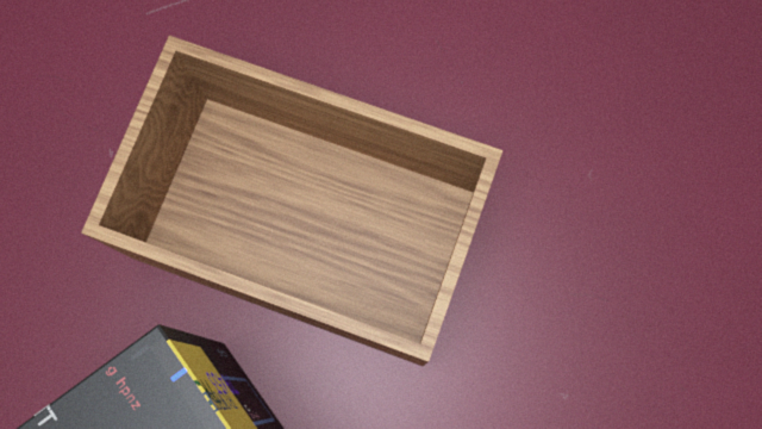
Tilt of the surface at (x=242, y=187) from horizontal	0°
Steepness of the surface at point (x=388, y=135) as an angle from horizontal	90°
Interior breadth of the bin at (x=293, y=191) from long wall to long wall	6.8 centimeters
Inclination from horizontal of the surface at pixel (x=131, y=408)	0°
